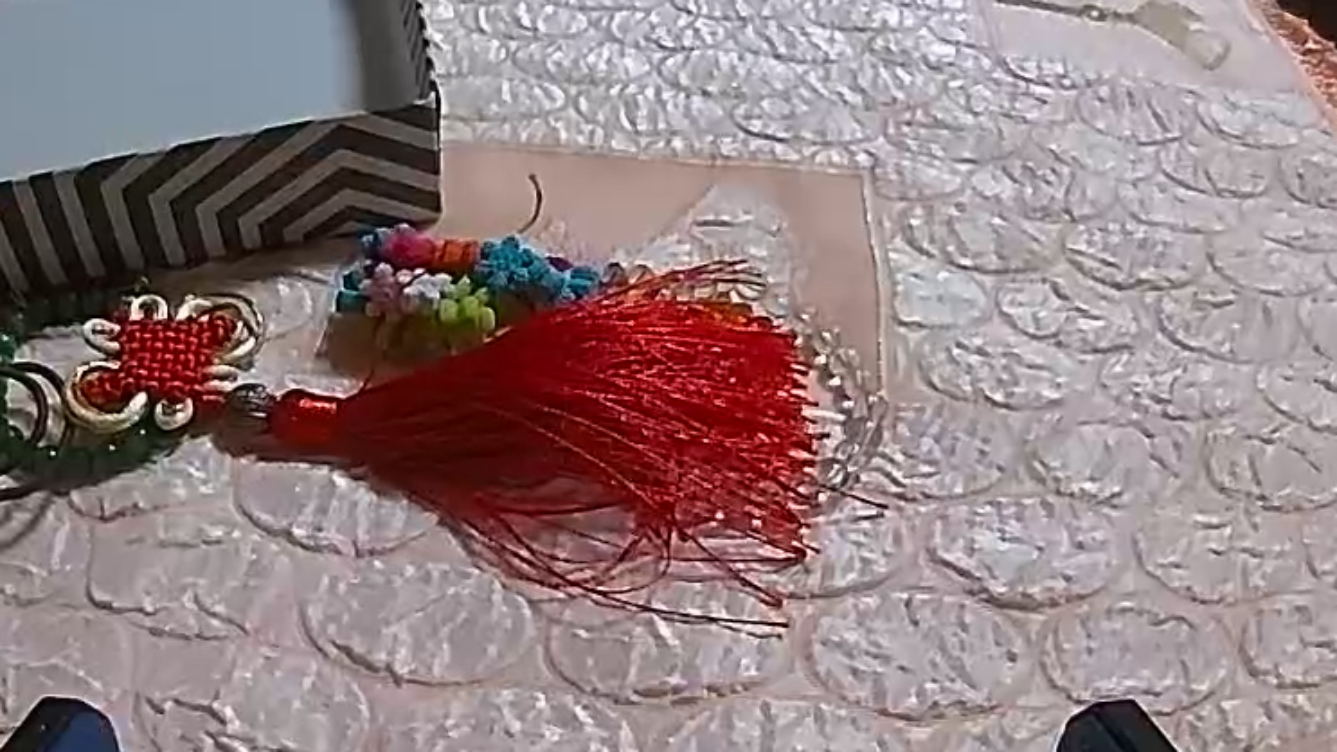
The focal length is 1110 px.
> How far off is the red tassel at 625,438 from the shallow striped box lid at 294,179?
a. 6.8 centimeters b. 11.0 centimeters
b
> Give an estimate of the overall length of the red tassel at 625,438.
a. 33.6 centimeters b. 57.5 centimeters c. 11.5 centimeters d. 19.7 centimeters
c
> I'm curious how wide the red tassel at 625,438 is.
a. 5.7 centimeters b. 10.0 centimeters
a
